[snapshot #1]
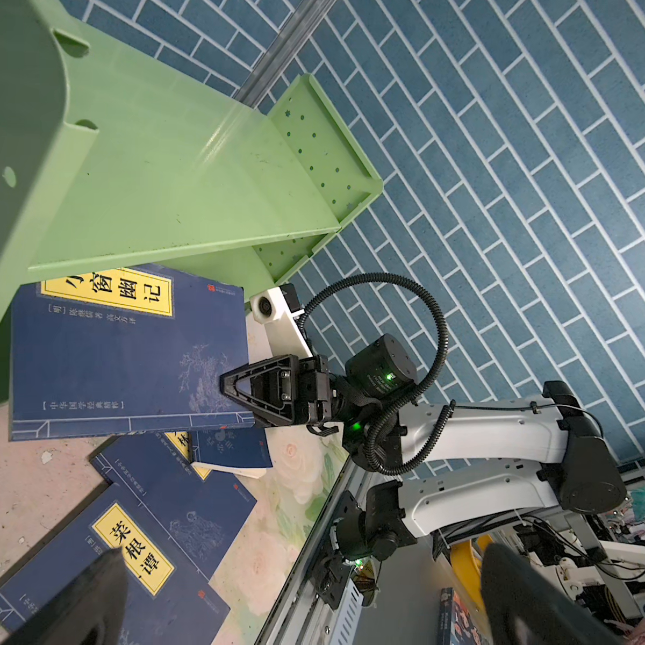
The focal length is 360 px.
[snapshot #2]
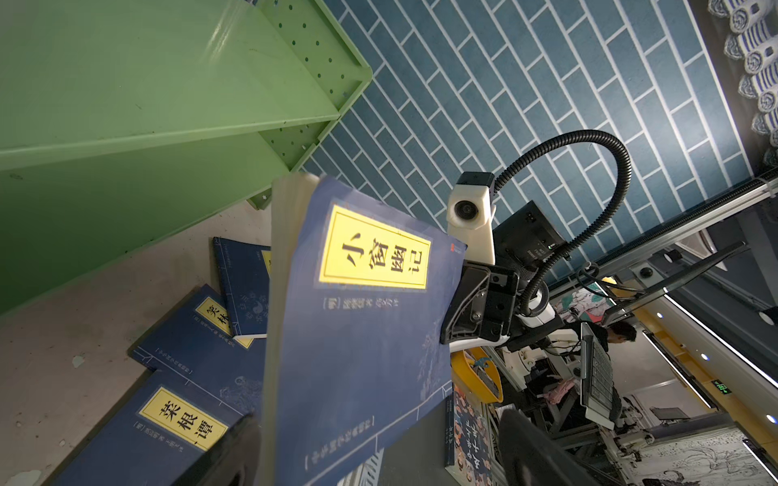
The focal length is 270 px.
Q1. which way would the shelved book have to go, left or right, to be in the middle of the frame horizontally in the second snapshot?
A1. right

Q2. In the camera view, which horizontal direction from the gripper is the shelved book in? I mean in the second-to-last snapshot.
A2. left

